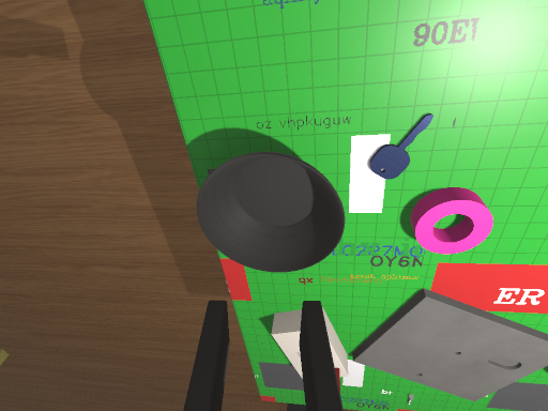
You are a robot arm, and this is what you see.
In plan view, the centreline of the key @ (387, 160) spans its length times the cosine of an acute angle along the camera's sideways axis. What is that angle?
62°

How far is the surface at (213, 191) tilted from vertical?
29°

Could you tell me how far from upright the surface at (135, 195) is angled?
90°

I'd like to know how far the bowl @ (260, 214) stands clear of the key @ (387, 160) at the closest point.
1.6 inches

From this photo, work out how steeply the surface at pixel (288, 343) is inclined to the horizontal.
0°

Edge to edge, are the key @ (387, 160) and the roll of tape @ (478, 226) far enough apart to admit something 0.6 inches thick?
yes

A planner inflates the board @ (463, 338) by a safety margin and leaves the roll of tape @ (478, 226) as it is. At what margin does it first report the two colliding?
2.8 inches

